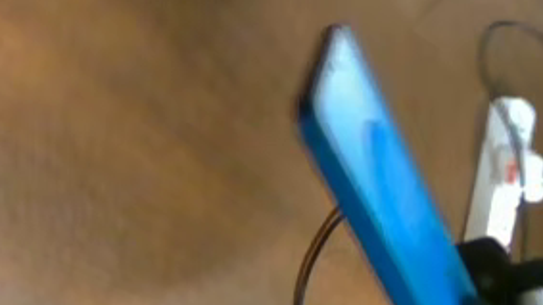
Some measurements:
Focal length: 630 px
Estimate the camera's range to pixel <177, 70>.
0.393 m

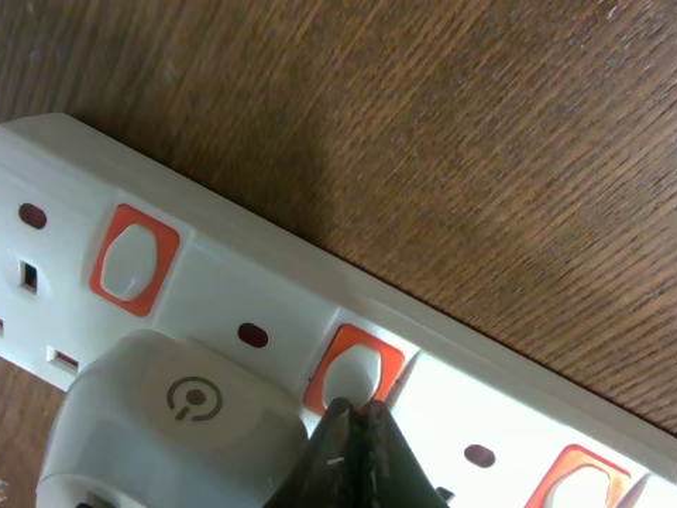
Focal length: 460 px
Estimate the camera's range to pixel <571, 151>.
0.087 m

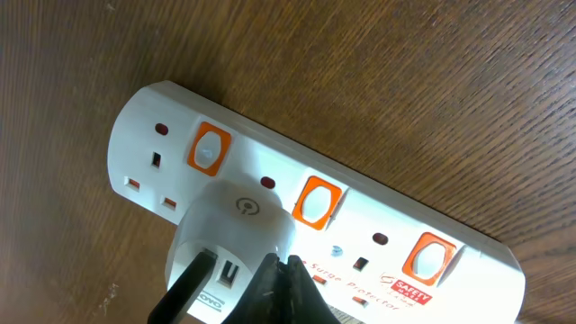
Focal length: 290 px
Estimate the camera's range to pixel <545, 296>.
0.143 m

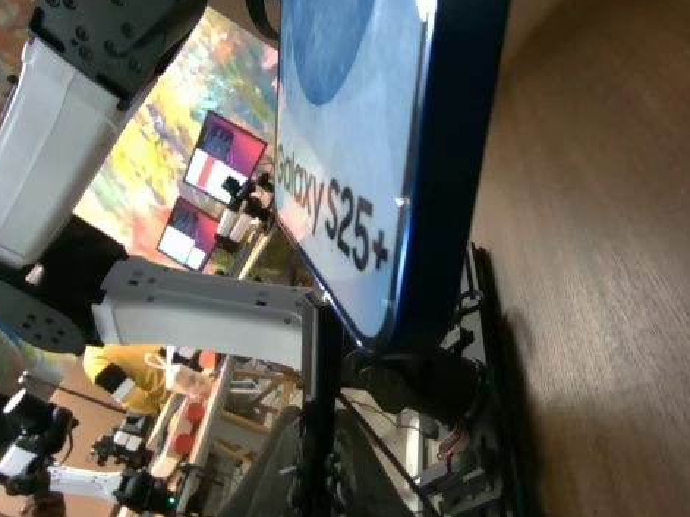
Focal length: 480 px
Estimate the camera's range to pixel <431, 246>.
0.048 m

